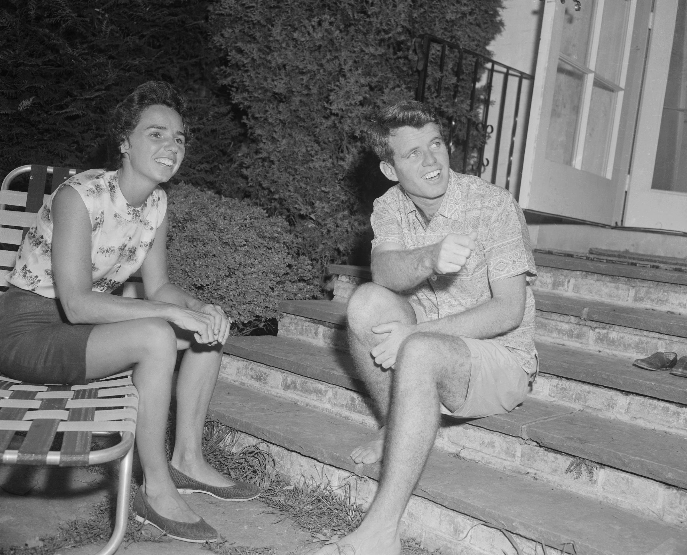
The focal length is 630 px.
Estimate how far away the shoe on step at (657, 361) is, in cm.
237.3
